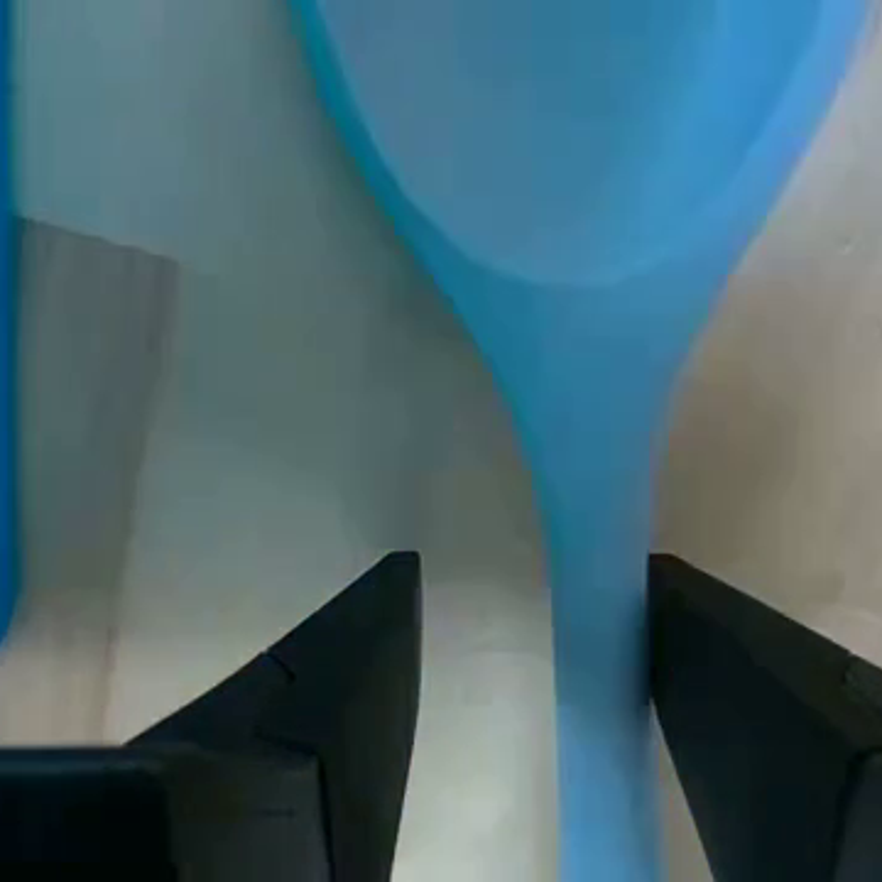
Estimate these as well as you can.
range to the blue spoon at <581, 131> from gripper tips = 0.059 meters
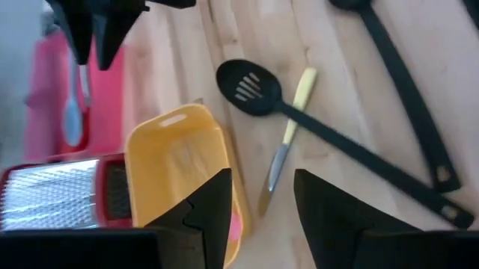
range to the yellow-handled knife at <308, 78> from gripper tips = 0.256 meters
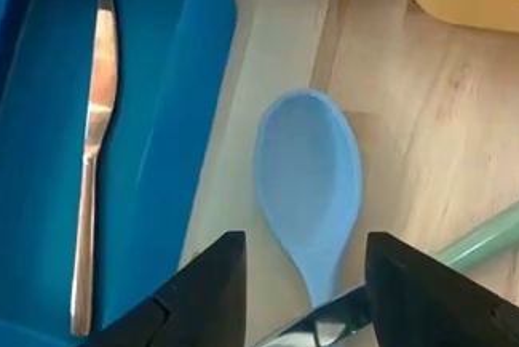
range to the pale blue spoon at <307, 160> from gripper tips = 0.163 meters
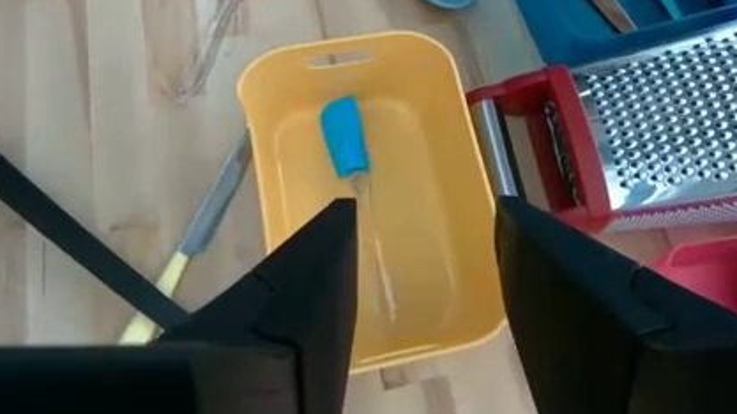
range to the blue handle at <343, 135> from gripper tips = 0.315 meters
